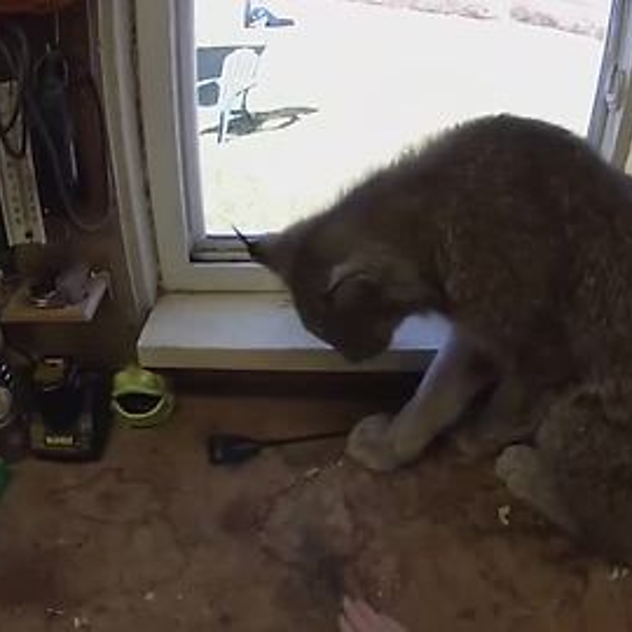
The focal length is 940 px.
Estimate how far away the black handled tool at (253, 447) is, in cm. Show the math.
Opposite edges: (207, 439), (344, 436)
Actual size across the view ≈ 22.2 cm
Apparent size = √((344 − 207)² + (439 − 436)²) = 137 px
Distance from the camera = focal length × actual size / apparent size = 940 × 22.2 / 137 = 152.3 cm
